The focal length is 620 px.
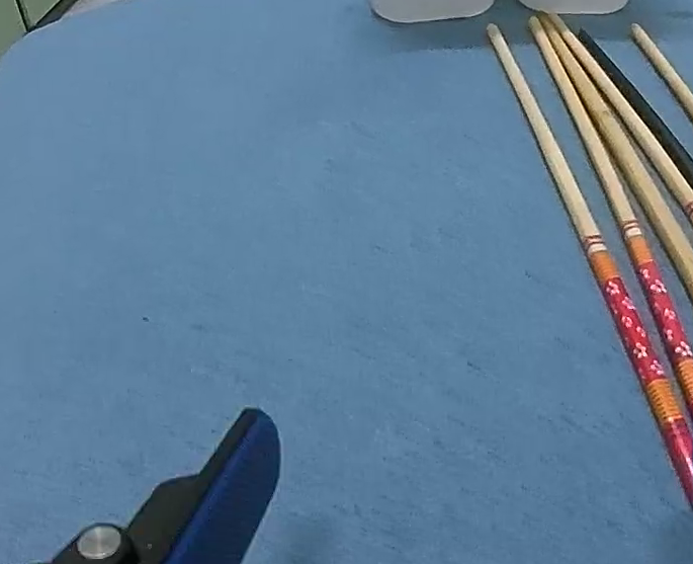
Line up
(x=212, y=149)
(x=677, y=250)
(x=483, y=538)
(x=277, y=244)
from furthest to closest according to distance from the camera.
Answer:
(x=212, y=149)
(x=277, y=244)
(x=677, y=250)
(x=483, y=538)

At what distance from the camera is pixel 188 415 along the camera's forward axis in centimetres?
16.5

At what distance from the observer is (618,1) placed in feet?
0.927

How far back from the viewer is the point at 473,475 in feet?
0.461

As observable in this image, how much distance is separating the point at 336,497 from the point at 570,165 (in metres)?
0.140

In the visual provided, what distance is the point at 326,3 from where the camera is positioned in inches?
12.89

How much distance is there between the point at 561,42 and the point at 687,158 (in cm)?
9.6

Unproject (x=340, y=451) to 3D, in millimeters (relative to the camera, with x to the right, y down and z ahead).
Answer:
(-3, 42, 152)

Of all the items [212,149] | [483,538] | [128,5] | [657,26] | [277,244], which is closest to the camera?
[483,538]

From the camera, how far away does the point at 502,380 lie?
0.514 ft

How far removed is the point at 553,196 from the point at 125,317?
0.481ft

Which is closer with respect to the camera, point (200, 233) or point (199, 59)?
point (200, 233)

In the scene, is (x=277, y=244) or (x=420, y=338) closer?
(x=420, y=338)

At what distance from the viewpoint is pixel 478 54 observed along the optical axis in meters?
0.268

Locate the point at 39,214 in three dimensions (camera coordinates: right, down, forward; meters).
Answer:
(-0.131, -0.026, 0.240)

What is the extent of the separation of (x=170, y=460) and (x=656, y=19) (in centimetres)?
30.5

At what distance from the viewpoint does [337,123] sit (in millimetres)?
245

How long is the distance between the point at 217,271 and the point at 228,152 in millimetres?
64

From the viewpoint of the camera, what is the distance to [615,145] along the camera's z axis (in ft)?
0.678

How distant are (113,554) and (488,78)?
235mm

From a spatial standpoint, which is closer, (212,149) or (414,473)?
(414,473)

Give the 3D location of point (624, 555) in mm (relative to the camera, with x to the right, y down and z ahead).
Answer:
(59, 62, 119)

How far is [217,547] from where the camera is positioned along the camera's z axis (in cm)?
9.1
